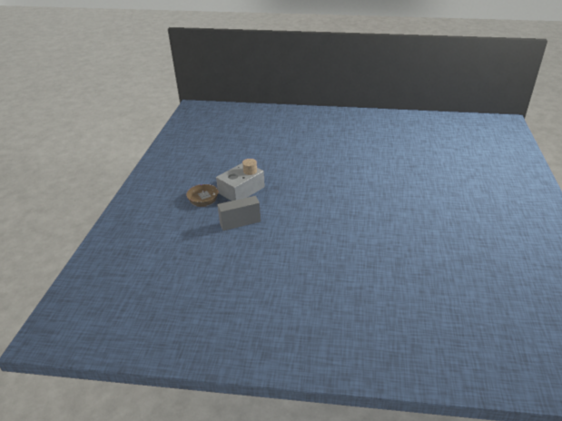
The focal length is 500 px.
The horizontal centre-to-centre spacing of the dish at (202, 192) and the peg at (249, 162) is 13 centimeters.
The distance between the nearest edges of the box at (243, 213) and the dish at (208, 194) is 7 centimeters.
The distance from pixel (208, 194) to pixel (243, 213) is 16 centimeters.
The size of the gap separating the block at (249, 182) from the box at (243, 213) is 6 centimeters.
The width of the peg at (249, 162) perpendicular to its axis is 3 centimeters.
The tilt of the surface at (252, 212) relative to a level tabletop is 90 degrees.
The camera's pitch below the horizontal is 37 degrees.
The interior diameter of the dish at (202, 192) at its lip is 7 centimeters.
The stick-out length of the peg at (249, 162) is 3 centimeters.
